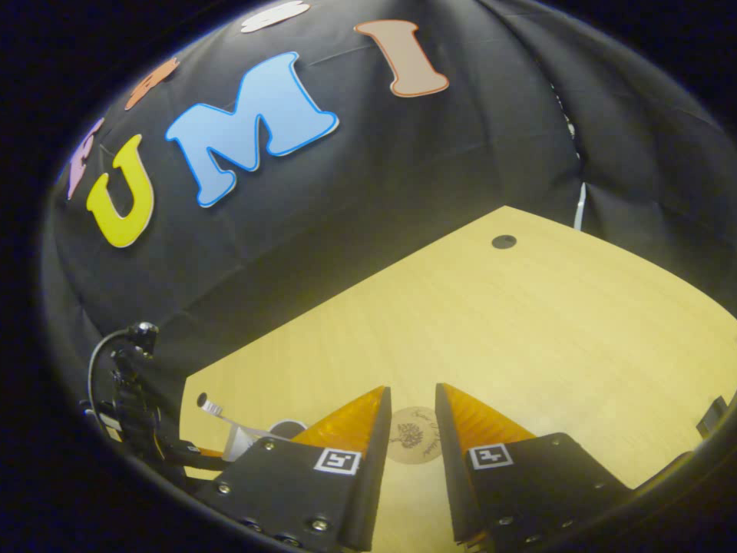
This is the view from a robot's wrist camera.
1. How far is the point at (328, 116) from me, looking through this camera? Give it in inches. Just the number.
15.5
2. Estimate how far from the lens the point at (405, 221) is. Give it in inches. Just the number.
22.4
3. What distance is the point at (514, 372) from the camera at? Give it in inches. Just the number.
9.8
4. Depth difference? the point at (513, 397) vs. the point at (475, 449). Give it in inches. Just the number.
6.4
